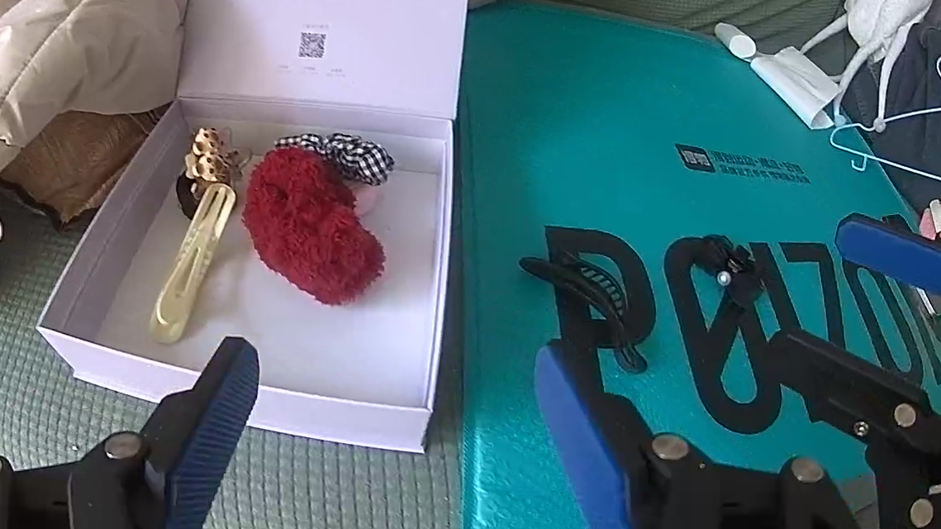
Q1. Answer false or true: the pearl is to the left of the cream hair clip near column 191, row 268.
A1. false

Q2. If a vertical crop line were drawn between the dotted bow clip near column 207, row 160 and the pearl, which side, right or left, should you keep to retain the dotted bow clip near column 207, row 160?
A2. left

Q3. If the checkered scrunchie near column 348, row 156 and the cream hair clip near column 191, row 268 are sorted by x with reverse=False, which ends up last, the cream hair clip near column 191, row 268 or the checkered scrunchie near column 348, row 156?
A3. the checkered scrunchie

